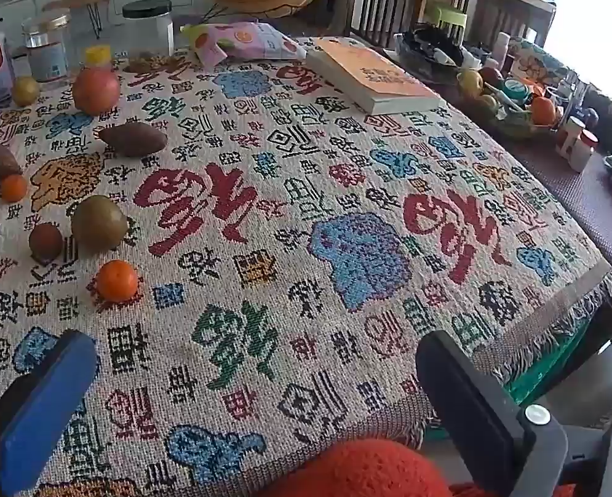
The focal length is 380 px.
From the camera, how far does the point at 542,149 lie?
72.6 cm

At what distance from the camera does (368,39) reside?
2.17m

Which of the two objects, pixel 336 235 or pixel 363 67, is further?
pixel 363 67

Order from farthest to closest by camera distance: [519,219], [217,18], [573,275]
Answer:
[217,18] → [519,219] → [573,275]

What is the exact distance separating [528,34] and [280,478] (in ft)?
11.10

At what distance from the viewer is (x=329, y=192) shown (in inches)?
15.75

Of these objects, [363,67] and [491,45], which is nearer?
[363,67]

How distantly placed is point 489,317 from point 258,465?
23.4cm

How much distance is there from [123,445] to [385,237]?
288 mm

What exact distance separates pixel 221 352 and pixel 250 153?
24.8 cm

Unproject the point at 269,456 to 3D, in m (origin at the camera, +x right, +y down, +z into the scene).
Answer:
(-0.019, 0.133, 0.216)

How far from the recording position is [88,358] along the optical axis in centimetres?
9.8

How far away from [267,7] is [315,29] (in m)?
0.74

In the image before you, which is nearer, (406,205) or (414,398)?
(414,398)

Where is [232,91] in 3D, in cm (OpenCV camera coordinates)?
(-10.7, -23.7, 53.0)

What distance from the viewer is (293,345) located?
276 millimetres

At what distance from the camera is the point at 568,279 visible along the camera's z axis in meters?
0.36

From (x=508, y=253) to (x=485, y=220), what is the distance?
0.05 m

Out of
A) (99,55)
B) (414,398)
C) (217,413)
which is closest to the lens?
(217,413)

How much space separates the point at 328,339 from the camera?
284mm

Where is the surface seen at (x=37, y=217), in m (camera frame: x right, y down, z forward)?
(-0.273, -0.029, 0.317)

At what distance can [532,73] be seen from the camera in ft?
3.53

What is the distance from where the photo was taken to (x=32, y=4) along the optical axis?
1.77 meters
